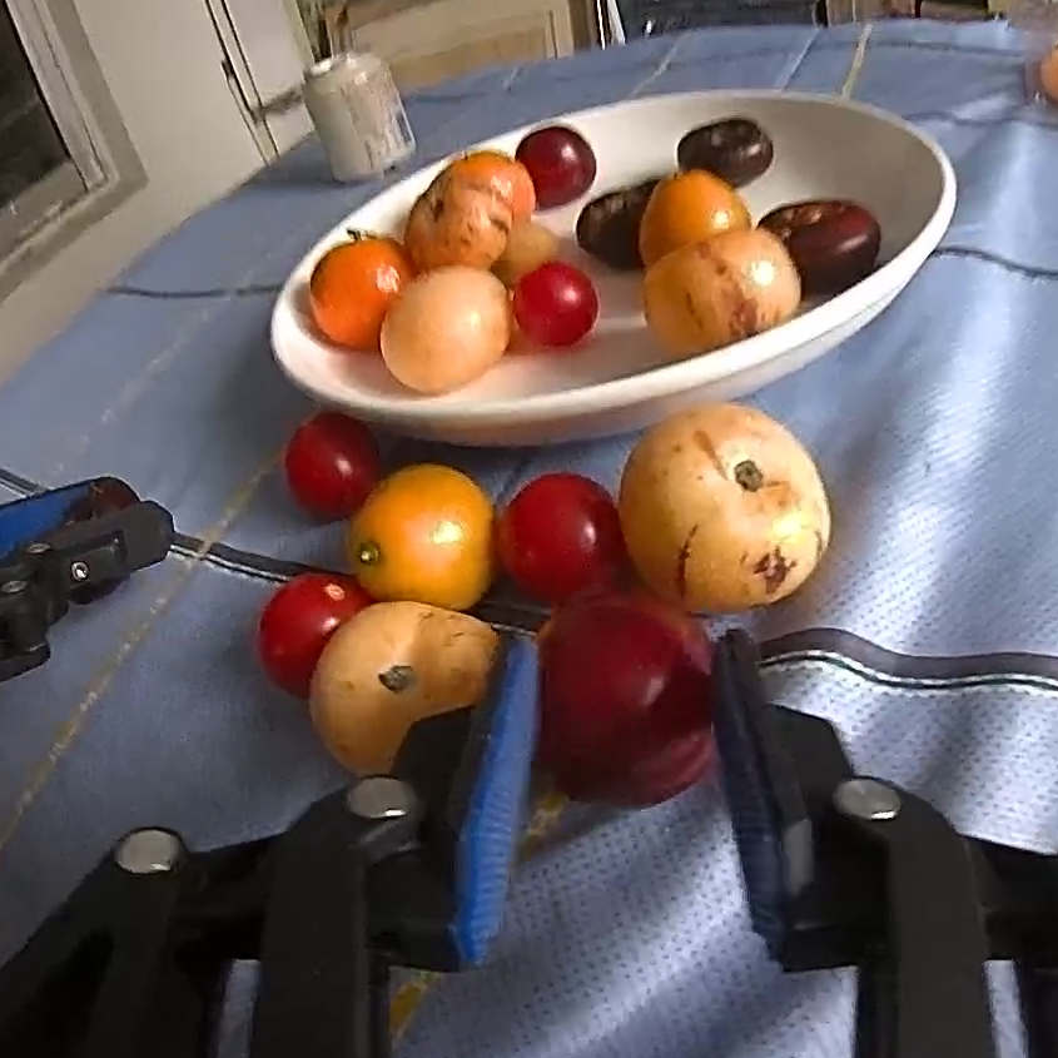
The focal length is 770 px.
Sweeping your eyes across this photo in one direction, from which side, left or right, should you start so that the yellow tomato at (418, 540) is seen before the similar tan fruit at (725, 512)?
left

Starting from the middle of the photo, should the arm slide right or left to touch the white oval bowl at (864, 168)?
right

If the similar tan fruit at (725, 512) were moved halfway toward the yellow tomato at (418, 540), would it then be left of the yellow tomato at (418, 540) in the camera's view?
no

